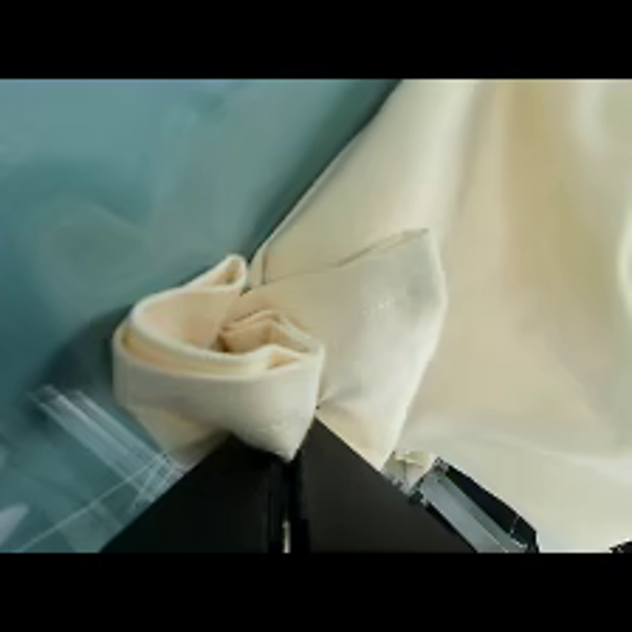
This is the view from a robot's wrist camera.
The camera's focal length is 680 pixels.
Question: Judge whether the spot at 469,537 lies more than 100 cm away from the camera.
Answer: Nope

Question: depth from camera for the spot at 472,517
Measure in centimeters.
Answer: 51.0 cm

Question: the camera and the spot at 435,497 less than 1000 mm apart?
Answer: Yep

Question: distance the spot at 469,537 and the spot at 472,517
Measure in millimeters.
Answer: 15 mm

